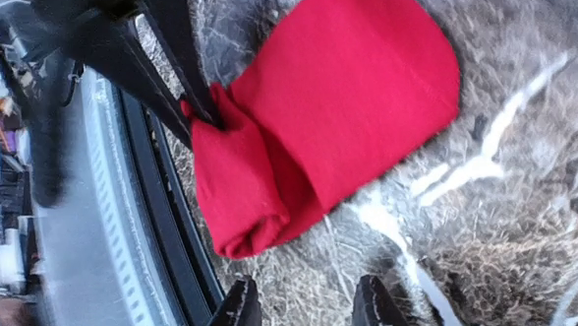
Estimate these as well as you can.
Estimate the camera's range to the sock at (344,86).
Roughly 12.0 centimeters.
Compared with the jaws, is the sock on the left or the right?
Right.
